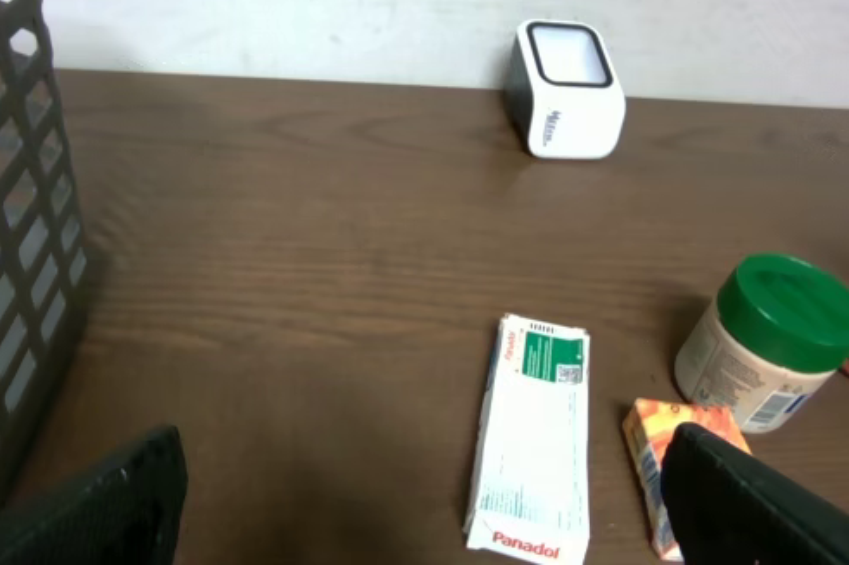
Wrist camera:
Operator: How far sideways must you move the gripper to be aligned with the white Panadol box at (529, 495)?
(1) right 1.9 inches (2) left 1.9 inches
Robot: 1
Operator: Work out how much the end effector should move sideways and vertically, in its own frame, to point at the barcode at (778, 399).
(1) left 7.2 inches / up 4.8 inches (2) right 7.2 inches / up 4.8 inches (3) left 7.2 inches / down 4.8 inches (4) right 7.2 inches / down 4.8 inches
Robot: 4
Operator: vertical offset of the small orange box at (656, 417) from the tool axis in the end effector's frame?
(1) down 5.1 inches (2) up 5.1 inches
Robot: 1
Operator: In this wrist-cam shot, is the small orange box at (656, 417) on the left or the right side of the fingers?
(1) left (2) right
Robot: 2
